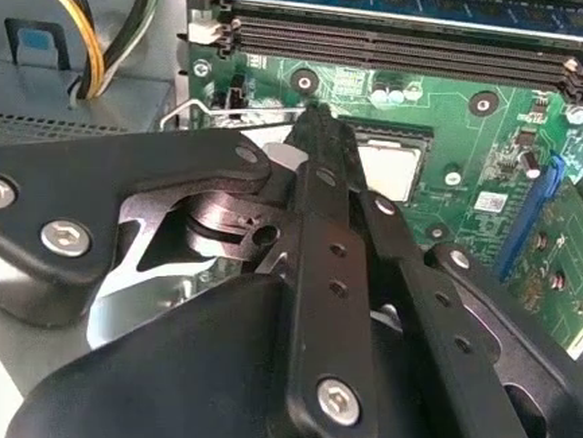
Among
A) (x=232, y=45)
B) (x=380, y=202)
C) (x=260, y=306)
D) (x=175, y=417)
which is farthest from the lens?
(x=232, y=45)

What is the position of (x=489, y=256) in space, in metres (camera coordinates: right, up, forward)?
(0.102, -0.019, 0.280)

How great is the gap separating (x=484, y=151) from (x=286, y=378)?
7.71 inches

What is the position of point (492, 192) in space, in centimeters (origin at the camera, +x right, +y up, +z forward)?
(9.4, 1.3, 25.1)

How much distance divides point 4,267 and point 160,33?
17.7 cm

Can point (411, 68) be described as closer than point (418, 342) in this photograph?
No

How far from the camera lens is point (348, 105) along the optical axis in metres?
0.227

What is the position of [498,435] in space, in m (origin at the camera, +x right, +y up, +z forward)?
(0.028, -0.029, 0.074)

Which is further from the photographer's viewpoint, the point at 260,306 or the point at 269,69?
the point at 269,69

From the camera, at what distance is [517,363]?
0.106 metres

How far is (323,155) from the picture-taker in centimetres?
13.6

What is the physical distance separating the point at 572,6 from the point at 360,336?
0.166 m

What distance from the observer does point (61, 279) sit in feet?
0.225

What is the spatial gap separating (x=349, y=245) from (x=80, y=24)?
131 millimetres

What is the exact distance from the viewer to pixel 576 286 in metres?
0.206

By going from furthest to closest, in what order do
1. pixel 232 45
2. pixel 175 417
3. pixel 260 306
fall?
pixel 232 45, pixel 260 306, pixel 175 417

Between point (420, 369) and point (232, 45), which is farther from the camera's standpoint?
point (232, 45)

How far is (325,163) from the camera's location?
13.1cm

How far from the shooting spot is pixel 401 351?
92 millimetres

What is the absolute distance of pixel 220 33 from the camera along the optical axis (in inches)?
7.61

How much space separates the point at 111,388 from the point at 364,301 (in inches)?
1.63

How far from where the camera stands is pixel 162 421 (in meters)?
0.062
